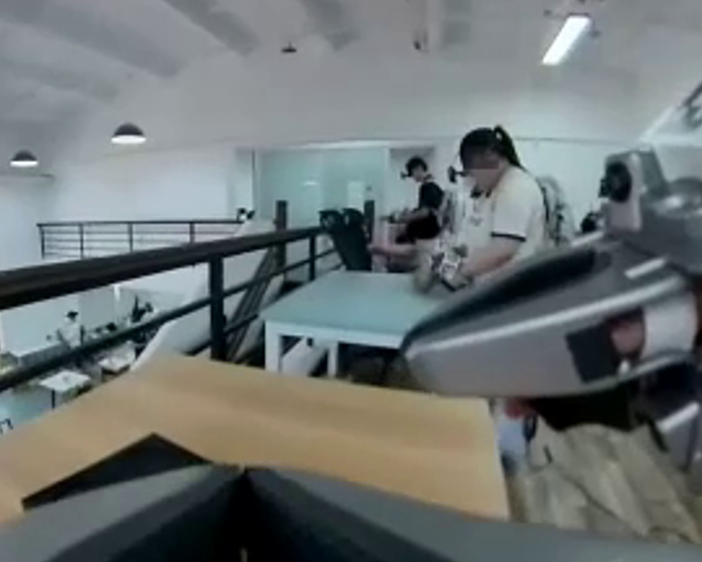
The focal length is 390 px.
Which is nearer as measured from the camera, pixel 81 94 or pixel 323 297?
pixel 323 297

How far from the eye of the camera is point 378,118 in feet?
17.841

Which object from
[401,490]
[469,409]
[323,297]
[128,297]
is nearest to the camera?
[401,490]

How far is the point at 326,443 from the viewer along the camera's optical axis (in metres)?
0.651

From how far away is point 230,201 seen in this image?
19.541 feet

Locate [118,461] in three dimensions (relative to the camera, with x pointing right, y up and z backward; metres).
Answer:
(-0.275, -0.232, -0.401)

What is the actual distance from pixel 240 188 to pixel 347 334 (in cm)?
516.2

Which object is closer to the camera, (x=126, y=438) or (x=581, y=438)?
(x=126, y=438)

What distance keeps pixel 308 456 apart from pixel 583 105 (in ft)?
19.946

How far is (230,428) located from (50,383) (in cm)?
722.9

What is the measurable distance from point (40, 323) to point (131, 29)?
255.12 inches

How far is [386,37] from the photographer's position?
519.1cm

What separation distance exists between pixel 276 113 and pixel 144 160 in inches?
99.28

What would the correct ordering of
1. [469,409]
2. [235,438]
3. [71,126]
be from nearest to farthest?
[235,438], [469,409], [71,126]

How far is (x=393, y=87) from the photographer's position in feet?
17.491

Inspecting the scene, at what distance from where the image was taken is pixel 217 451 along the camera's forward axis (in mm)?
585

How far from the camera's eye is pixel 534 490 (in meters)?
1.678

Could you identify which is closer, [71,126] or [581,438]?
[581,438]

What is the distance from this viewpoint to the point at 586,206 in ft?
17.290

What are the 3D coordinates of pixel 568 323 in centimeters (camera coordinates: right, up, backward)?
(7.4, -1.4, -13.4)

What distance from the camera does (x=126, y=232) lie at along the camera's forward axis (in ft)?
20.180

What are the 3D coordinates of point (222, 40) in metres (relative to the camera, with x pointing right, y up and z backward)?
(-1.612, 3.372, -4.691)

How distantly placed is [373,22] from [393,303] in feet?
15.233
